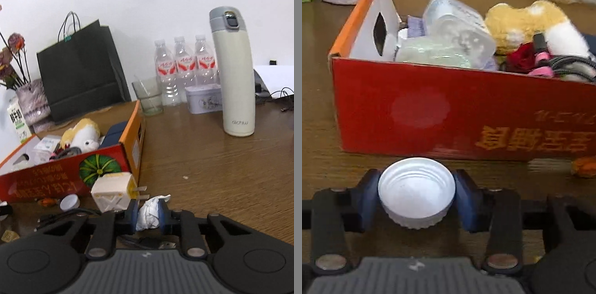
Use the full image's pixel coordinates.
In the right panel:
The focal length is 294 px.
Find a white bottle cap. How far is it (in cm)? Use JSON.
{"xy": [416, 191], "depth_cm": 13.0}
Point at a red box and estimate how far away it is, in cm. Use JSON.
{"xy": [459, 116], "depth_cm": 16.6}
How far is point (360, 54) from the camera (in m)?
0.181
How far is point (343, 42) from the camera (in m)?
0.158
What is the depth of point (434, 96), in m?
0.157
